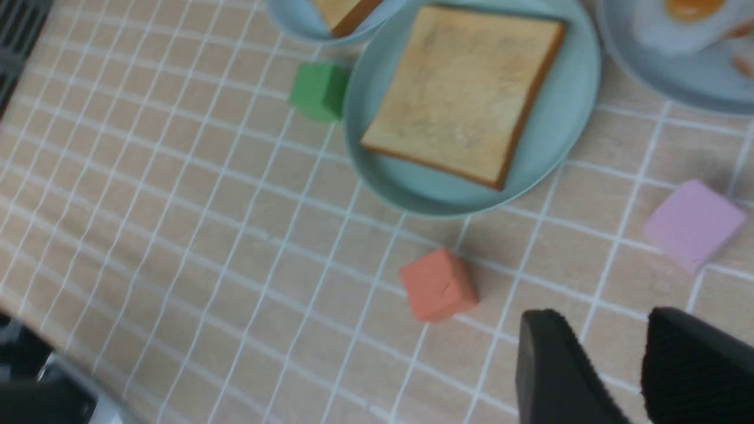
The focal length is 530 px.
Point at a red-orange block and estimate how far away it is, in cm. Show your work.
Location: (439, 284)
Endpoints: (407, 298), (470, 272)
Size in the image = sqrt((470 - 407)^2 + (298 - 272)^2) = 68 px
Actual size ≈ 4.7 cm
Depth = focal length * actual size / size in the image = 530 * 4.7 / 68 = 36.6 cm
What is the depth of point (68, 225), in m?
0.571
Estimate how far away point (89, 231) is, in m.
0.553
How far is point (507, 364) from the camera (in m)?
0.339
